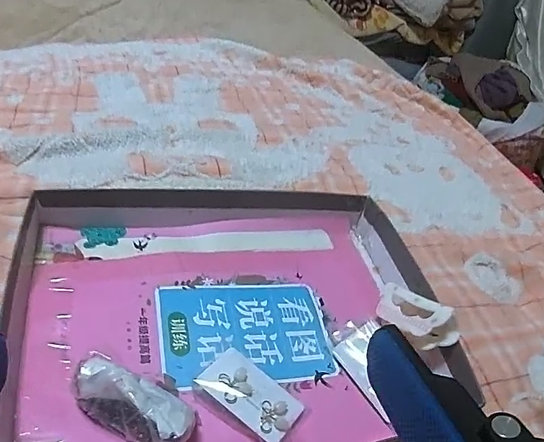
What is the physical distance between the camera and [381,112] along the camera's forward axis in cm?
69.6

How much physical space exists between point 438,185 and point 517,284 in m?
0.177

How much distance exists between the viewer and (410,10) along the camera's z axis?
158.5 cm

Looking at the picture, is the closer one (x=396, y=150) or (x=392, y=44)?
(x=396, y=150)

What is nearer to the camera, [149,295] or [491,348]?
[149,295]

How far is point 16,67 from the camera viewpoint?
1.876 feet

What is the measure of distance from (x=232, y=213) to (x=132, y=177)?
0.113 meters

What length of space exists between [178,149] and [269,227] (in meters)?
0.153

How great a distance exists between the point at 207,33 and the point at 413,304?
0.740 meters

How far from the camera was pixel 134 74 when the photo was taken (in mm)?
613

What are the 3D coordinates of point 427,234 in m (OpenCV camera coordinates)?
(0.170, 0.015, 0.461)

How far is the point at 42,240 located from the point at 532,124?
161.6cm

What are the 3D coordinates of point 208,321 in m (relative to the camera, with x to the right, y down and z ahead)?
(-0.044, 0.071, 0.306)

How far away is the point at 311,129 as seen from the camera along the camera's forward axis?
0.593 meters

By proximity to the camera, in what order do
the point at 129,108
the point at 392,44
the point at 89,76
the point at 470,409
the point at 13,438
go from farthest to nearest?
the point at 392,44
the point at 89,76
the point at 129,108
the point at 13,438
the point at 470,409

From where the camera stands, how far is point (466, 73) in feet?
5.044

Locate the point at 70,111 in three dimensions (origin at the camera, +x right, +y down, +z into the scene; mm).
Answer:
(-245, -137, 496)

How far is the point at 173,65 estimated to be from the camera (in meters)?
0.666

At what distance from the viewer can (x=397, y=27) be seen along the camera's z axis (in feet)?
5.347

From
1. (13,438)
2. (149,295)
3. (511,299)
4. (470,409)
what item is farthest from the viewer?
(511,299)

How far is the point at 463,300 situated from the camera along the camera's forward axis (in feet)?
1.274

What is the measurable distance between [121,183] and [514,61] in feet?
6.276

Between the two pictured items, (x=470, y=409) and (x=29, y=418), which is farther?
(x=29, y=418)
